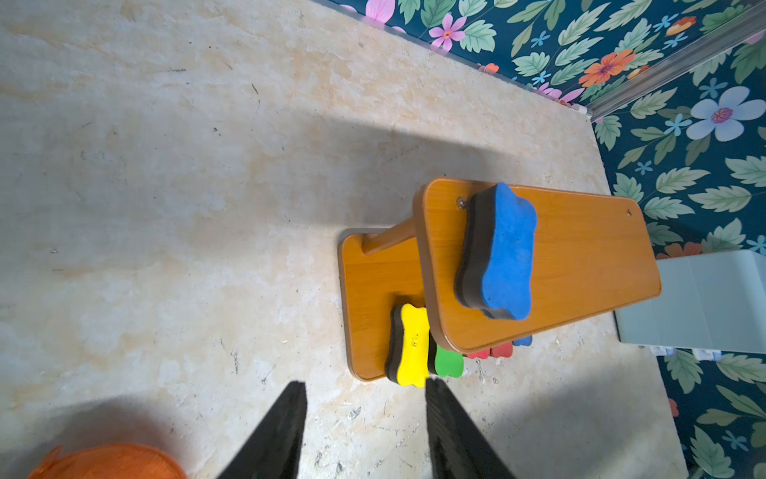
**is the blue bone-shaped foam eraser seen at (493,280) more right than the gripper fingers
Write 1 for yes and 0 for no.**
1

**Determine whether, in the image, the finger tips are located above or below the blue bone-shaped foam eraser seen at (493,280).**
below

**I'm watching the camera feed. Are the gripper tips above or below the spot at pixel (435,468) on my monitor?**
above

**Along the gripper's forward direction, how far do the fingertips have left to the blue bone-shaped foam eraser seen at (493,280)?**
5.3 cm

